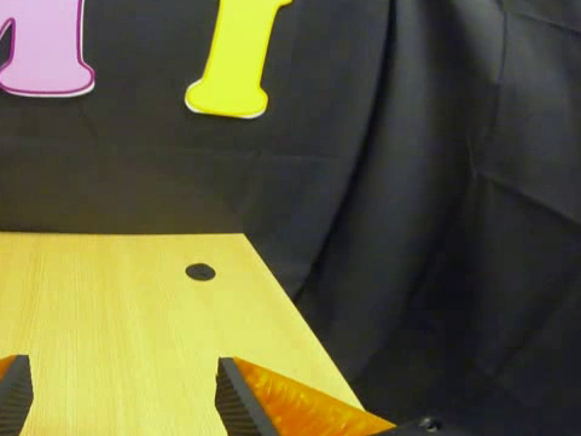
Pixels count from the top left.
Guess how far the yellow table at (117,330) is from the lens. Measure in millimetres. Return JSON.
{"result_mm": 494}
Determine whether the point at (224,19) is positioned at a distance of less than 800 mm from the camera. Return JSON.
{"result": true}
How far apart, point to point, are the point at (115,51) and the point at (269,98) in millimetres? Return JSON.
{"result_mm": 302}
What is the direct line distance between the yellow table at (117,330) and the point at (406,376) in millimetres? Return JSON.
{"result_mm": 761}
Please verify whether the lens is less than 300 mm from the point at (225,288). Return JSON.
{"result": false}
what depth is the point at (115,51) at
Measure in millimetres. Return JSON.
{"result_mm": 488}
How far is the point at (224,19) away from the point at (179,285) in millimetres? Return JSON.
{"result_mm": 517}
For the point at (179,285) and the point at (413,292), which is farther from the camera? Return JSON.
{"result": "point at (413,292)"}
